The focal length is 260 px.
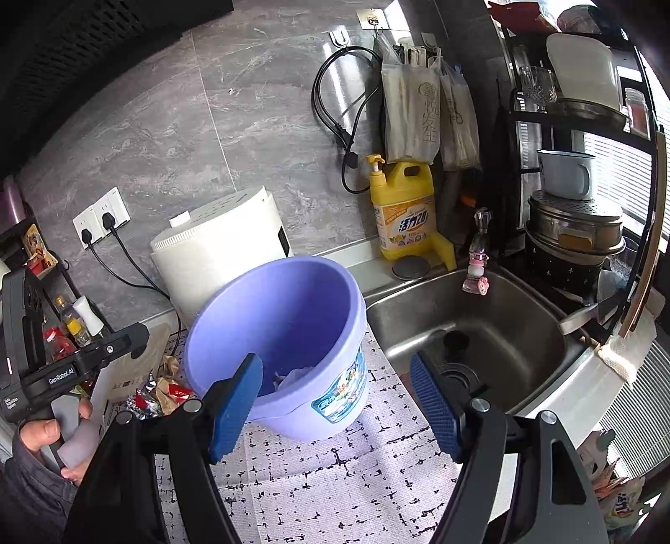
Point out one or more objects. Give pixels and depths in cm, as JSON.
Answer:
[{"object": "sink", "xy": [502, 335], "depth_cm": 47.1}, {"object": "cream appliance", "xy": [221, 251], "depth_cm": 30.3}, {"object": "purple bucket", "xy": [292, 301], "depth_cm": 33.5}]

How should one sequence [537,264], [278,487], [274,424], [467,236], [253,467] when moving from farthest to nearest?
[467,236] > [537,264] > [253,467] > [278,487] > [274,424]

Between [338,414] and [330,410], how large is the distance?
2.4 centimetres

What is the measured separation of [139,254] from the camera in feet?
1.555

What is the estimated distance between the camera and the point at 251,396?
0.102 m

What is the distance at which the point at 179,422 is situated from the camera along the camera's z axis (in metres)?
0.065

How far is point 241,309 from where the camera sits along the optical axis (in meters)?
0.317

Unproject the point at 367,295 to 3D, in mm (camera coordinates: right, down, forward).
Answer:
(66, 16, 514)

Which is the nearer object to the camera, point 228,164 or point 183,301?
point 183,301

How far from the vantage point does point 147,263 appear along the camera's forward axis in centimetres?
49.2

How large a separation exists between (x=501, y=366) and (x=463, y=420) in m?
0.501

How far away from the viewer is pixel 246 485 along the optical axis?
24.0cm

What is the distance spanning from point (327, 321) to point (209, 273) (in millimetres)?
169

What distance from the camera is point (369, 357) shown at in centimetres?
39.0

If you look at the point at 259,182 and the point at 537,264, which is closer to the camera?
the point at 537,264

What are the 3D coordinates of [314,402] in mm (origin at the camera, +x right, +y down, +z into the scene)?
(-18, 99, 203)

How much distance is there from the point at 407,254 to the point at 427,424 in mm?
386

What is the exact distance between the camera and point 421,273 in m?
0.510
